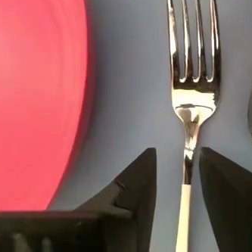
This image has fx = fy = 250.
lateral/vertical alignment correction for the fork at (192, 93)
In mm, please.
right by 6 mm and up by 23 mm
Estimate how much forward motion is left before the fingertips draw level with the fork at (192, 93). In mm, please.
approximately 23 mm
